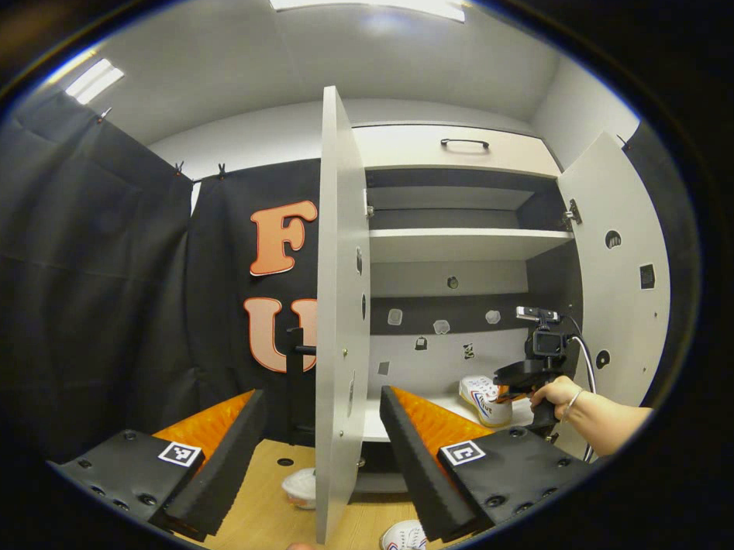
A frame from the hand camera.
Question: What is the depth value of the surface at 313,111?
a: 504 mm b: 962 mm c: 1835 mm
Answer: c

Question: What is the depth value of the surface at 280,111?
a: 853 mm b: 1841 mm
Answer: b

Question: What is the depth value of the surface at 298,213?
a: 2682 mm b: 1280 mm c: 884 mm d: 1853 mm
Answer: c

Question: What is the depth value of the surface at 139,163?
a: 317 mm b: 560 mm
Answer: b

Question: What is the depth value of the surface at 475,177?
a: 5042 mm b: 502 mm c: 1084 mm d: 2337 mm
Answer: b

